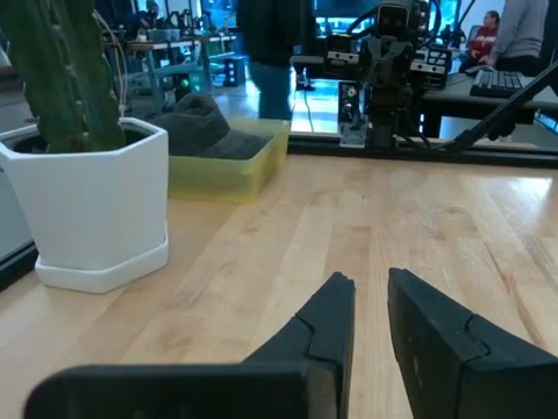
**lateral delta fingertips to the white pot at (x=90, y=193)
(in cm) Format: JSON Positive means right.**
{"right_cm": -21.6}

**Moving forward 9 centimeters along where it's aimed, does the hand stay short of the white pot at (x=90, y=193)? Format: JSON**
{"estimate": true}

